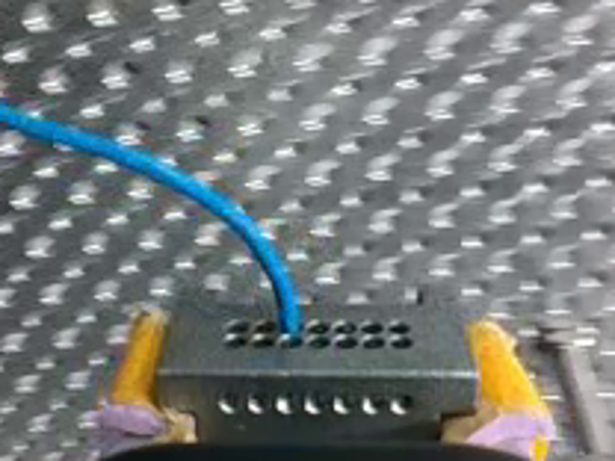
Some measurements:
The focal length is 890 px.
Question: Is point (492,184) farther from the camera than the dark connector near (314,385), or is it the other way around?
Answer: My answer is point (492,184).

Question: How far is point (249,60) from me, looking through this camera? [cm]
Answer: 27.2 cm, roughly.

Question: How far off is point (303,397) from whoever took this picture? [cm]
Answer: Estimated at 11.8 cm.

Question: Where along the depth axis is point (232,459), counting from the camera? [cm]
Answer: It's roughly 8.2 cm from the lens.

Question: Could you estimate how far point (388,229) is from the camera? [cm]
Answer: Somewhere near 30.2 cm.

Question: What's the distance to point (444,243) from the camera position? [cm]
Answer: Somewhere near 30.4 cm.

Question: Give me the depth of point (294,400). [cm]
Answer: I'd estimate 11.8 cm.

